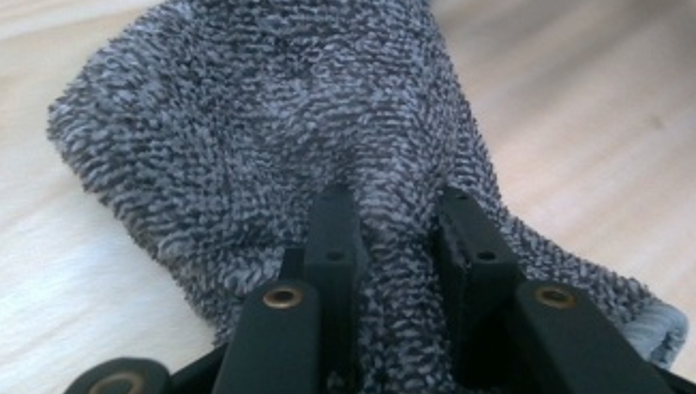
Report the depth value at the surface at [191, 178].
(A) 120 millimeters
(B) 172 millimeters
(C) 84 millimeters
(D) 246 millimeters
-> (C)
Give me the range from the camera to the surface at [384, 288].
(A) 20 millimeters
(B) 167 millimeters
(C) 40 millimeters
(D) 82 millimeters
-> (D)
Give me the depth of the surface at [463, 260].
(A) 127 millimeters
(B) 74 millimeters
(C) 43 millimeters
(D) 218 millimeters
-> (B)
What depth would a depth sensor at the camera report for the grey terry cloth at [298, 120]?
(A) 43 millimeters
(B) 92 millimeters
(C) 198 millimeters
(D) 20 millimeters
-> (B)
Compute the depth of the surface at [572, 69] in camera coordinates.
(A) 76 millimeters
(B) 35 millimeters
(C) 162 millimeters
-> (C)
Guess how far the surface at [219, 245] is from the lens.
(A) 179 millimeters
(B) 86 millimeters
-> (B)
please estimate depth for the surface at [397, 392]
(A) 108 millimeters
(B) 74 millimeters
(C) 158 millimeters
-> (B)
